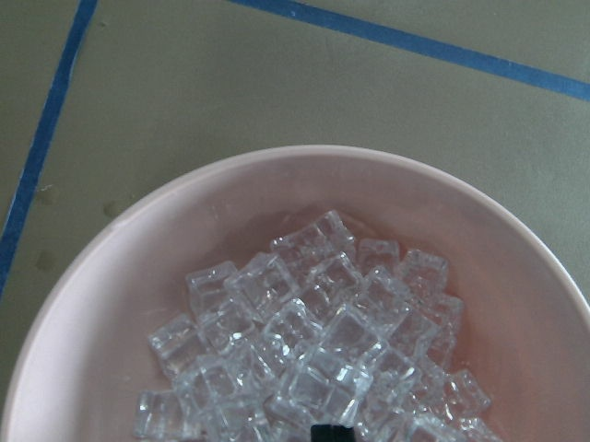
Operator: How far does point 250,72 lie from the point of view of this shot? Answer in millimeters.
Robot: About 245 millimeters.
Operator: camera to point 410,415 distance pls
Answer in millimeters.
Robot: The camera is 187 millimeters from point 410,415.
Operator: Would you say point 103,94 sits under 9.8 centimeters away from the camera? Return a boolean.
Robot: False
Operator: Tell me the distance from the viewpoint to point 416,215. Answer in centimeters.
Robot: Depth: 17.4 centimeters.
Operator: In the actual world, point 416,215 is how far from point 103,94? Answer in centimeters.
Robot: Best guess: 18.5 centimeters.
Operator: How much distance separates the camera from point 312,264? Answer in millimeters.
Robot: 197 millimeters or so.
